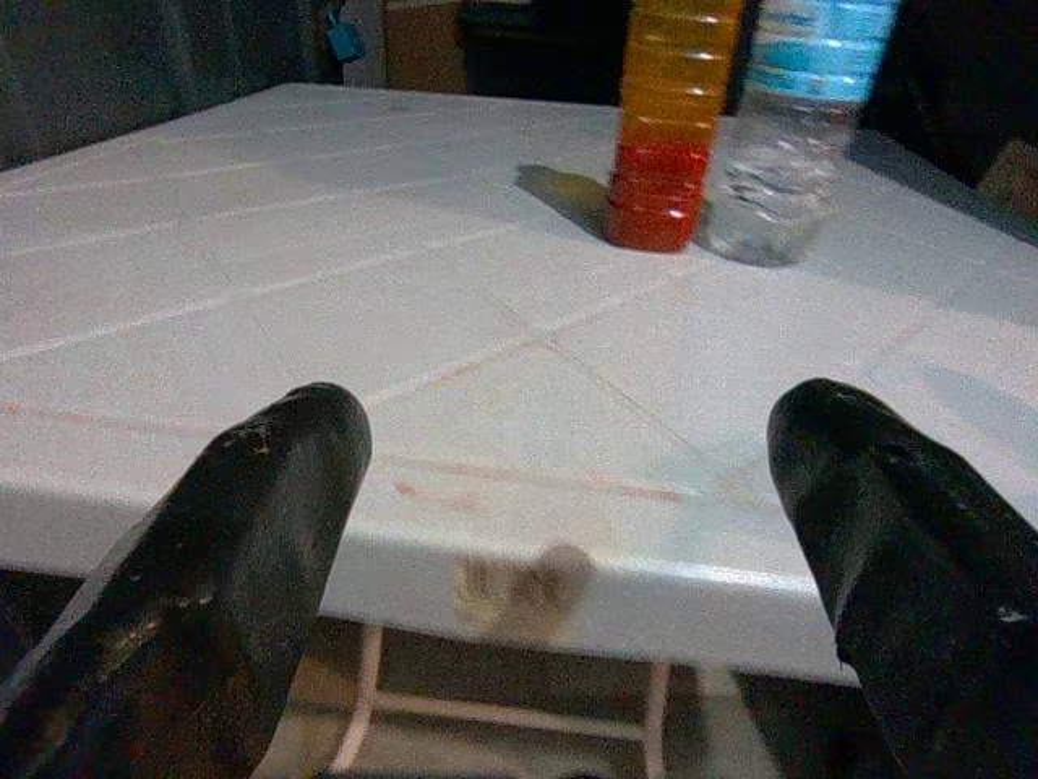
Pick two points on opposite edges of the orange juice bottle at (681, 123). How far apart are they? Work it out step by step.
Actual span ≈ 4.9 cm
Edges: (623, 111), (715, 130)
Span in the image = √((715 - 623)² + (130 - 111)²) = 94 px
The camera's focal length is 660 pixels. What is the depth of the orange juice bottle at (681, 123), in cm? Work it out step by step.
Distance from the camera = focal length · actual span / span in the image = 660 · 4.9 / 94 = 34.4 cm
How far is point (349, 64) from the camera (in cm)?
92.7
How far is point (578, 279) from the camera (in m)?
0.33
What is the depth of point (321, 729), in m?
0.85
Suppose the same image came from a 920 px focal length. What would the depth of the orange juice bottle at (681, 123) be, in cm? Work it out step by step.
Distance from the camera = focal length · actual span / span in the image = 920 · 4.9 / 94 = 48.0 cm
